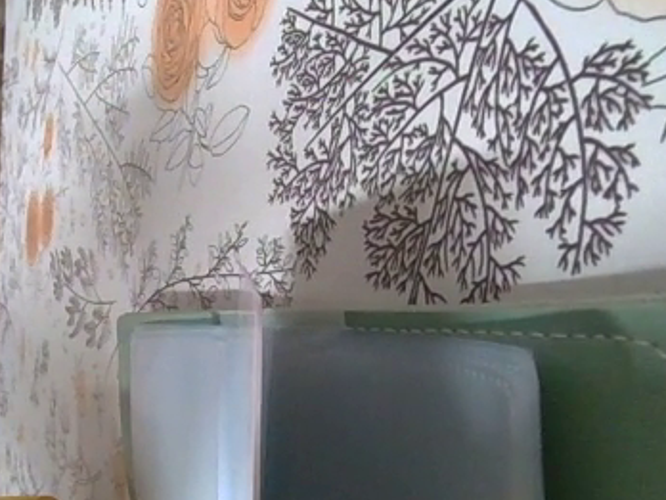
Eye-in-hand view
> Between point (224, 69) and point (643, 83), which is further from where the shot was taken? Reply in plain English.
My answer is point (224, 69).
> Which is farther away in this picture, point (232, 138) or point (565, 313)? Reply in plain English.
Farther: point (232, 138)
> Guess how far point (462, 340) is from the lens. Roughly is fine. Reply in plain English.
Maybe 87 millimeters.
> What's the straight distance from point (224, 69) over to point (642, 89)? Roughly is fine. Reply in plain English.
About 107 millimeters apart.
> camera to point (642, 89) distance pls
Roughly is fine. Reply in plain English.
78 millimeters, roughly.
